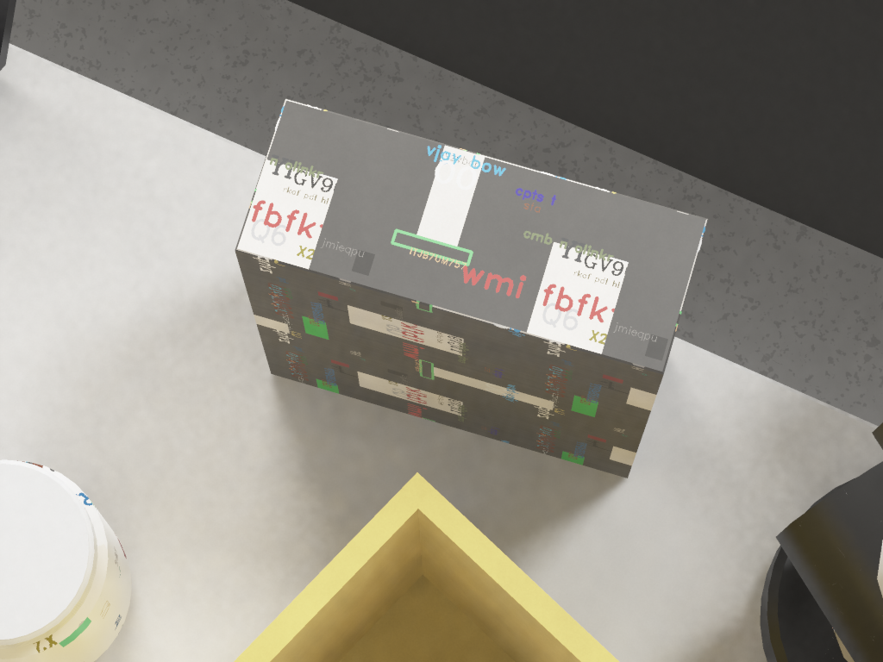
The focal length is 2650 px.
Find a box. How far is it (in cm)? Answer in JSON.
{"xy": [464, 286], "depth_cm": 99.2}
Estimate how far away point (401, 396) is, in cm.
116.1
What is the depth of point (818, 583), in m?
1.054
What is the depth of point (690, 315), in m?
1.847
